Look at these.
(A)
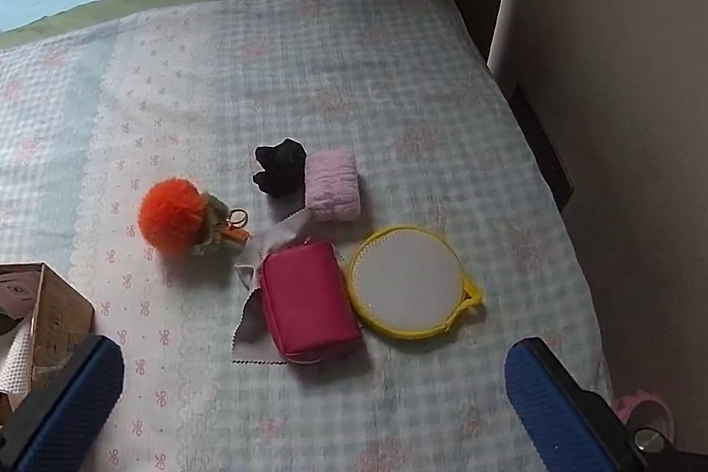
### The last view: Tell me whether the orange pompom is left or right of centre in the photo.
Left.

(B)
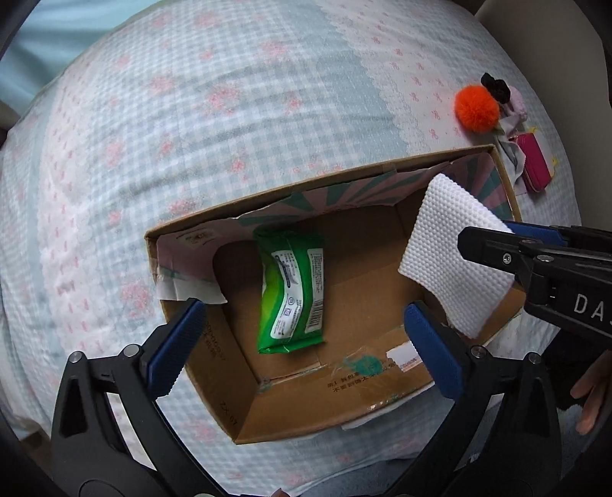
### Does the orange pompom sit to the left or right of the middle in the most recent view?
Right.

